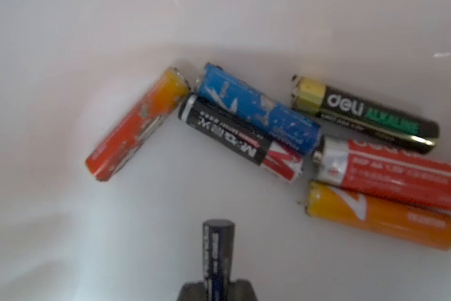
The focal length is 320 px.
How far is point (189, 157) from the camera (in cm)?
11.2
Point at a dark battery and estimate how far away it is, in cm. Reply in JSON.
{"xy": [202, 114], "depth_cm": 10.2}
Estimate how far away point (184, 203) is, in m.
0.112
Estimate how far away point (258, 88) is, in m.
0.111
